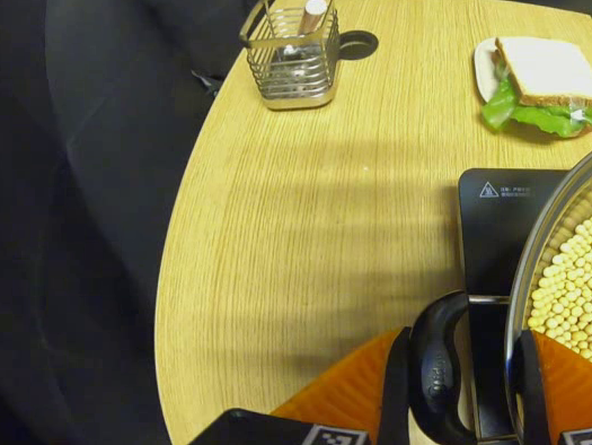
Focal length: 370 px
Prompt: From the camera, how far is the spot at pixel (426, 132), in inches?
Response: Around 9.5 in.

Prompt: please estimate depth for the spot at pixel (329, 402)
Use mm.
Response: Around 95 mm.

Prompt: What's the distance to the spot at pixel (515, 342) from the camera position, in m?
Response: Around 0.105 m.

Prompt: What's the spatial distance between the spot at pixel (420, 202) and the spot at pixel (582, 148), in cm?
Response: Around 14.2 cm.

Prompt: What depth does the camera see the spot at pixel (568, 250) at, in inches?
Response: Around 5.9 in.

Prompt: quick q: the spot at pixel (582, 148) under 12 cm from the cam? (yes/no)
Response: No.

